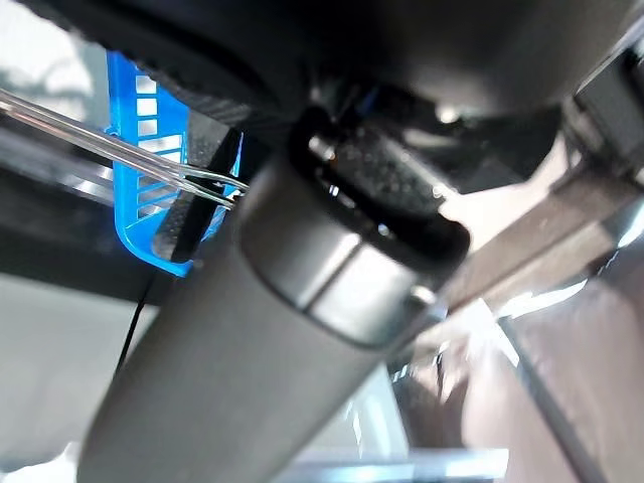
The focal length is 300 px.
Is it more than 280 millimetres from the camera to pixel <53, 105>?
1) Yes
2) No
1
depth from camera for pixel <101, 58>
1) 492 millimetres
2) 333 millimetres
1
Range to pixel <454, 462>?
1) 128 millimetres
2) 1360 millimetres
3) 282 millimetres
4) 619 millimetres
4
